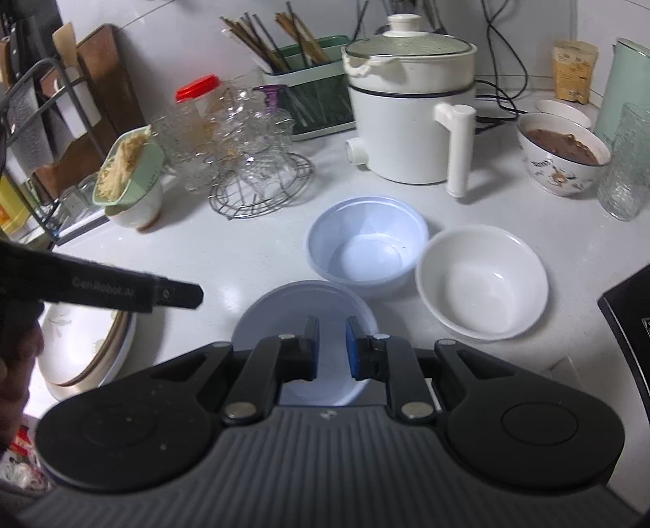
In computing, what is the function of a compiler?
Translating source code into machine code
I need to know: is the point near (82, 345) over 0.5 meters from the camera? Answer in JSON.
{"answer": false}
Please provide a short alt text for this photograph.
A black gripper faces several bowls on a cluttered white counter with an electric pot and kitchenware behind them.
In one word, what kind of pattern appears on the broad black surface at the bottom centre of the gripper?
Ridged
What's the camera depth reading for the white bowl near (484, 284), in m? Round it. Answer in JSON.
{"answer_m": 0.27}
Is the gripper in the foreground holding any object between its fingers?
No, its fingers are open and nothing is grasped between them.
